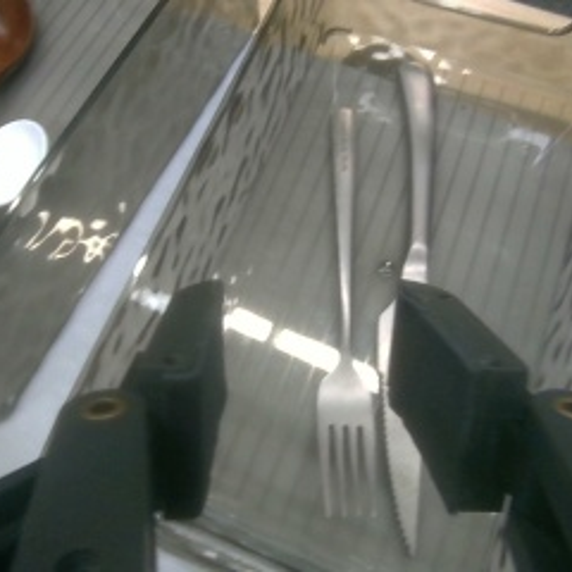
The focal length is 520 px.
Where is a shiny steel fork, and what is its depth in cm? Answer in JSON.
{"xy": [344, 399], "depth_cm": 22.3}
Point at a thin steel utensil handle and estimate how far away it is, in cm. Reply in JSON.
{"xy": [344, 113], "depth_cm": 26.8}
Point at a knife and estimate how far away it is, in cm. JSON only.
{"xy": [418, 86], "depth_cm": 26.4}
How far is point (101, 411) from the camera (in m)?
0.071
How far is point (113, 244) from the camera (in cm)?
24.9
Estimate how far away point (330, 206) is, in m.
0.253
